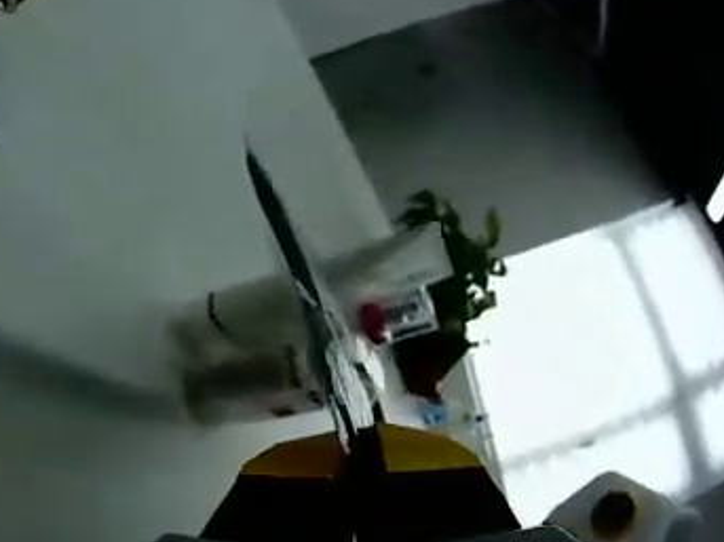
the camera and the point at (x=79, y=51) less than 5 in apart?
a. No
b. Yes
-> a. No
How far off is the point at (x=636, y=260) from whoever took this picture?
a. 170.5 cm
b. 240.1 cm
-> b. 240.1 cm
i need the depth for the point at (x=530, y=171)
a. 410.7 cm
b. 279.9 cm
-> b. 279.9 cm
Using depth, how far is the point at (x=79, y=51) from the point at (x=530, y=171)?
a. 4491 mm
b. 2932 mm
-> b. 2932 mm
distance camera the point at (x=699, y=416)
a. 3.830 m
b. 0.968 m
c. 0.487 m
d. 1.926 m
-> d. 1.926 m
